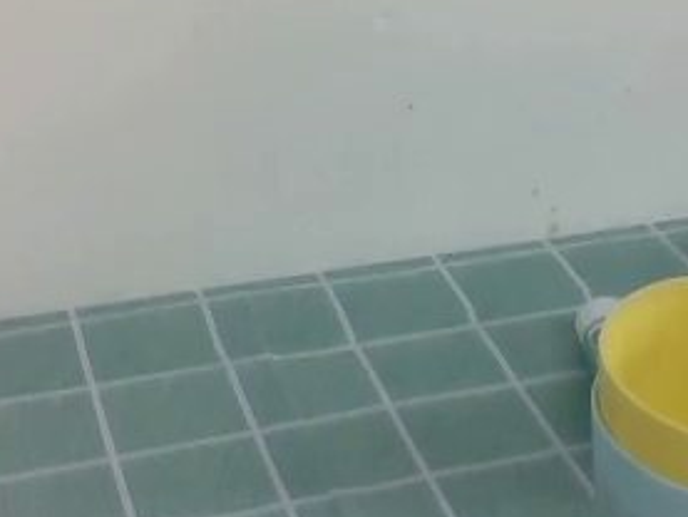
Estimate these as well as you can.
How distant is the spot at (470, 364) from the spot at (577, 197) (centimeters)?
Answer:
11.4 centimeters
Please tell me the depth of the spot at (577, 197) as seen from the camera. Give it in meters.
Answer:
0.651 meters
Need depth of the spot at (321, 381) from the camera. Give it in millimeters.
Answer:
564 millimeters
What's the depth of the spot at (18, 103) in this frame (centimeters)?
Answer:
55.6 centimeters
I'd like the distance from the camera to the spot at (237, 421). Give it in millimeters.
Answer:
542 millimeters
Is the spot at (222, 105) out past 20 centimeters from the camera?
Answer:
yes
